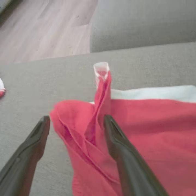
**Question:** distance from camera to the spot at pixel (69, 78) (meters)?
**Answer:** 0.264 meters

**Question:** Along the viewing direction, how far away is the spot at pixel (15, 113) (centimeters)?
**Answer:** 24.8 centimeters

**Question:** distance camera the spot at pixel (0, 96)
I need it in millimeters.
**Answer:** 293 millimeters

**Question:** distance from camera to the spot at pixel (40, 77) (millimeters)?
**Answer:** 295 millimeters

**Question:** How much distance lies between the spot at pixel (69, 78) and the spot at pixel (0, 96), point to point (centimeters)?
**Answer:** 18.4 centimeters

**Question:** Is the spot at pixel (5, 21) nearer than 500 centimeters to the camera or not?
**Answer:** yes

